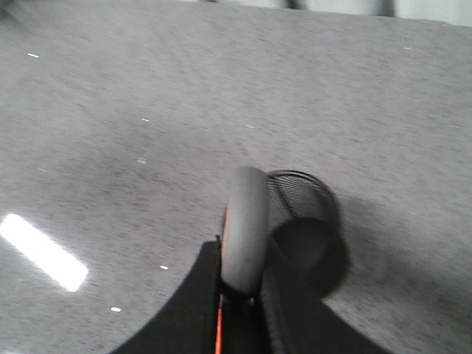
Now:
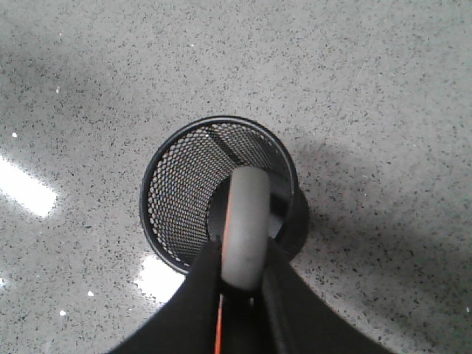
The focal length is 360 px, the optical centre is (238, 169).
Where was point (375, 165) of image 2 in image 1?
[400, 215]
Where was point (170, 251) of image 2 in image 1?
hidden
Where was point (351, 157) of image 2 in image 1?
[380, 208]
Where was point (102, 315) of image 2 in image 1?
hidden
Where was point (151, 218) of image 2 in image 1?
hidden
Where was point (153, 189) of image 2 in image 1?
hidden
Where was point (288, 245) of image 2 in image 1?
[332, 276]
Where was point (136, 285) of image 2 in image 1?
hidden
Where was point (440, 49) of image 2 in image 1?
[446, 126]
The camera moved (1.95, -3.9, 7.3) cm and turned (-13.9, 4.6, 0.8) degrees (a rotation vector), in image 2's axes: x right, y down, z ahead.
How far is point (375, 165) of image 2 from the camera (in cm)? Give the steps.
In image 1: (400, 215)
Lens distortion: small
Corrected for the turn = (400, 215) rotated by (13.9, -4.6, -0.8) degrees = (366, 125)
Parallax in y = 125 − 165 = -40 px
Pixels from centre = 125 − 169 = -44 px
Depth = (focal length × move down − pixels from centre × move ahead) ÷ parallax = (360 × (-3.9) − (-44) × 7.3) ÷ (-40) = (-1404 − (-321.2)) ÷ (-40) = -1082.8 ÷ (-40) = 27.1 cm
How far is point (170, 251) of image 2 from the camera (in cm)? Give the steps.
In image 1: hidden, so can't triangulate
Depth ≈ 20.2 cm
